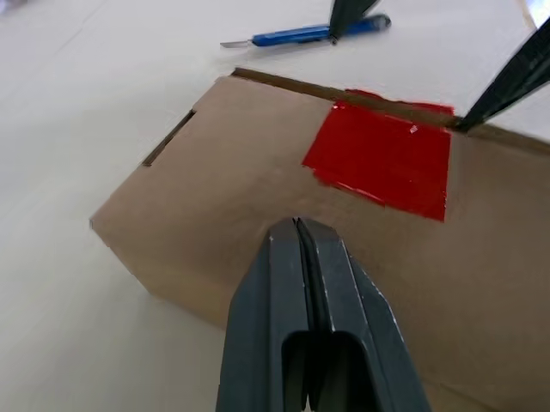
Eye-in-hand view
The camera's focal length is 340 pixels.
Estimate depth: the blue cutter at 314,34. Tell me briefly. It's 10.0 in away.
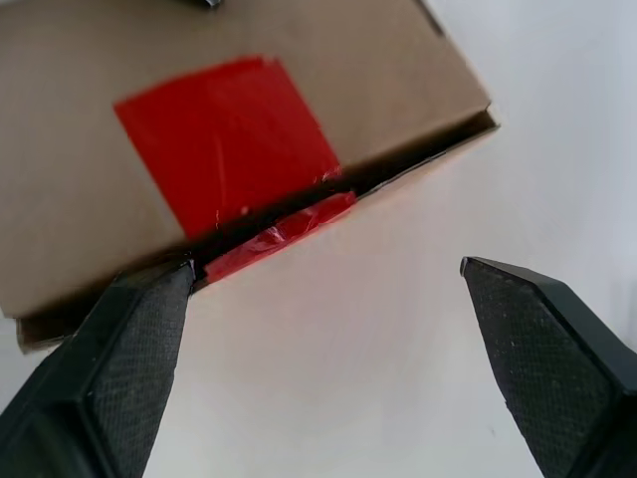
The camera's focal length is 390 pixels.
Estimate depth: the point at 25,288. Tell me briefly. It's 3.6 in away.
